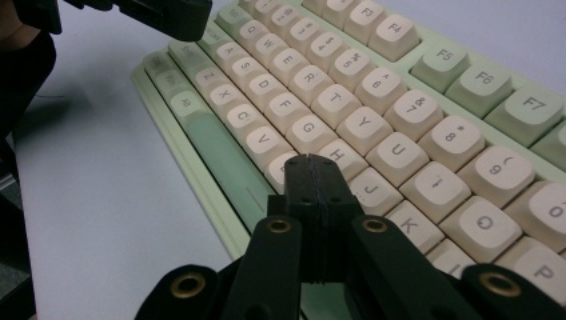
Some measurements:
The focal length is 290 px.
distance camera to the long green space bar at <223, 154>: 0.13 metres
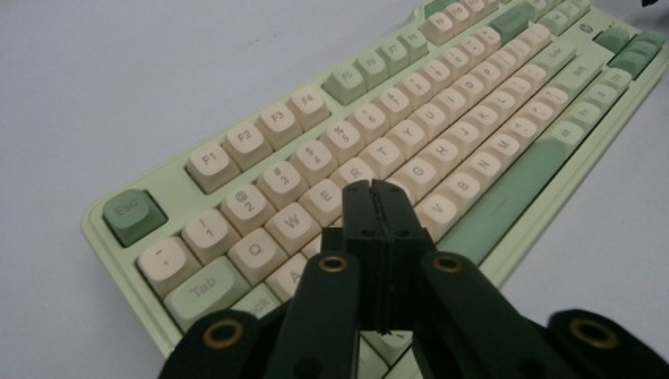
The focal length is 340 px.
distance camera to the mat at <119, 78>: 0.23 metres
